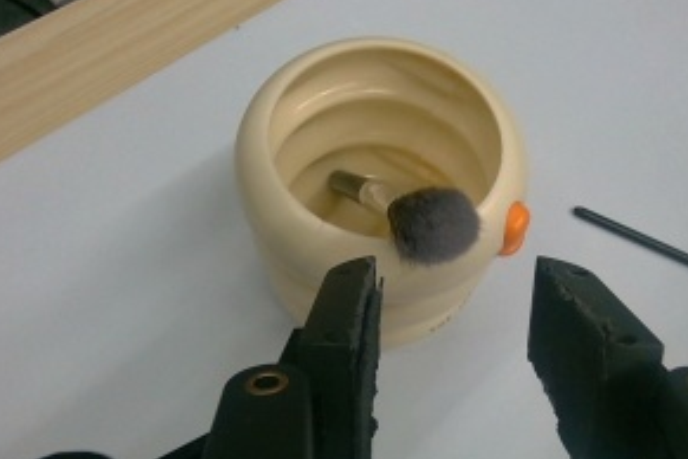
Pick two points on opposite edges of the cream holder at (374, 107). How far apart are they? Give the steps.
Physical size: about 9.6 cm
Edges: (256, 238), (516, 131)
Size in the image = sqrt((516 - 256)^2 + (238 - 131)^2) = 281 px
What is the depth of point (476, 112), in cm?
19.1
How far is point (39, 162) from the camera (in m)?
0.26
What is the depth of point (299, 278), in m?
0.17
